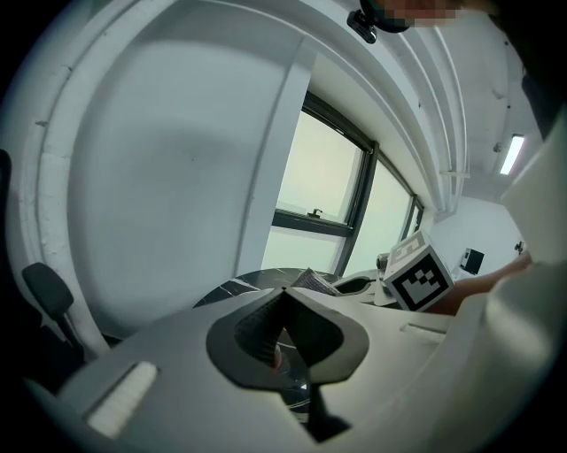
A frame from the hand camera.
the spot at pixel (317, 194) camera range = 984 mm.
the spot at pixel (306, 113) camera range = 720 mm.
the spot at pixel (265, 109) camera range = 388 mm.
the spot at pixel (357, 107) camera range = 678 mm.
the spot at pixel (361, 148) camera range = 978 mm.
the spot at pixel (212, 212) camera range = 411 mm.
